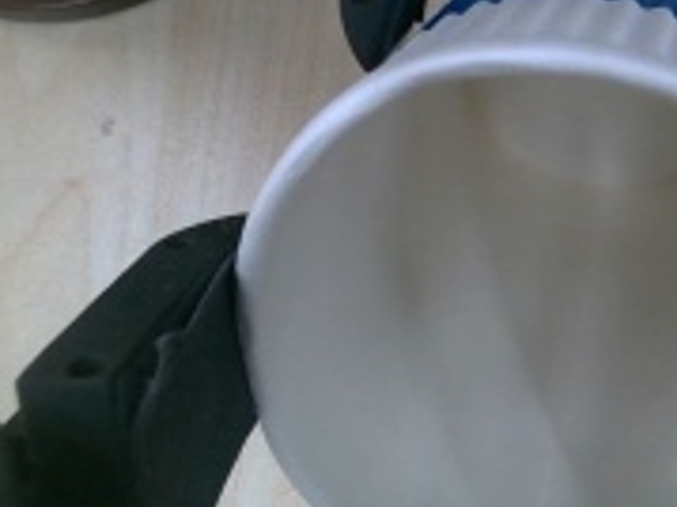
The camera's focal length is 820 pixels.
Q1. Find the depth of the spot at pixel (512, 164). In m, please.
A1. 0.147 m

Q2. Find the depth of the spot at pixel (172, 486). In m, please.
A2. 0.076 m

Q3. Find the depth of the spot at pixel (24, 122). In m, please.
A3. 0.197 m

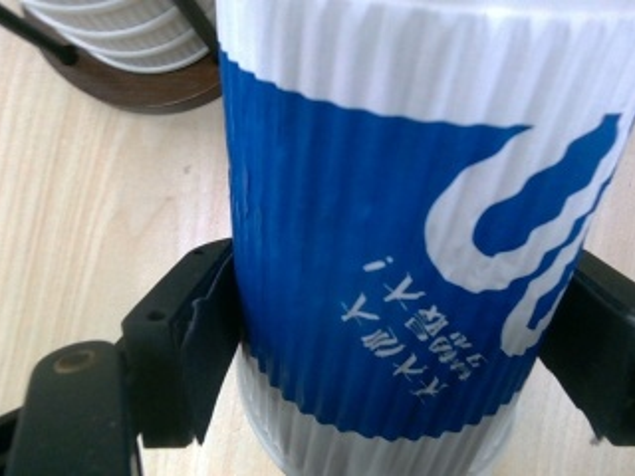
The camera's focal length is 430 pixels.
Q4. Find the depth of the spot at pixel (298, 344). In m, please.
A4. 0.064 m

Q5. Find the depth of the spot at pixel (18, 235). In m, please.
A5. 0.194 m

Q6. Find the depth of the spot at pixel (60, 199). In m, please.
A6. 0.193 m

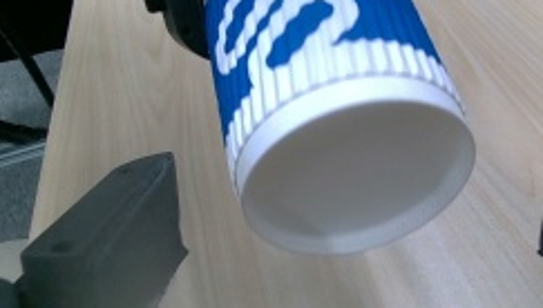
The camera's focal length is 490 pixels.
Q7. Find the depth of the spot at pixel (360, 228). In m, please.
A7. 0.125 m

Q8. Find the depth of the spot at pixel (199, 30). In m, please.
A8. 0.149 m

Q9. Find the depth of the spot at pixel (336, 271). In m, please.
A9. 0.206 m

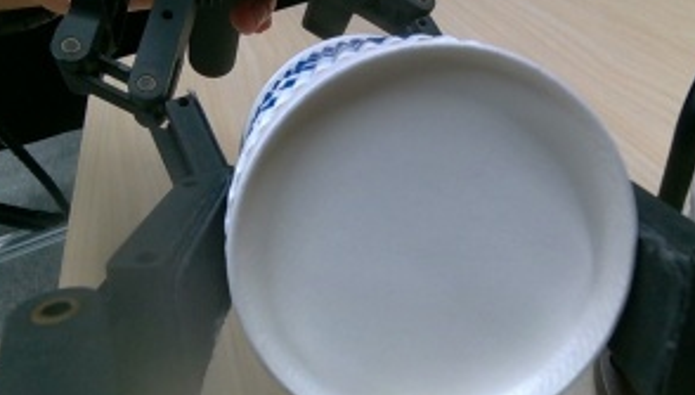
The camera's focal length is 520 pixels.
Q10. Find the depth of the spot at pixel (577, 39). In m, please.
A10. 0.370 m

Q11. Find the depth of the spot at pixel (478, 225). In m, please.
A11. 0.076 m

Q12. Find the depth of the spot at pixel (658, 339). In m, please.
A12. 0.075 m

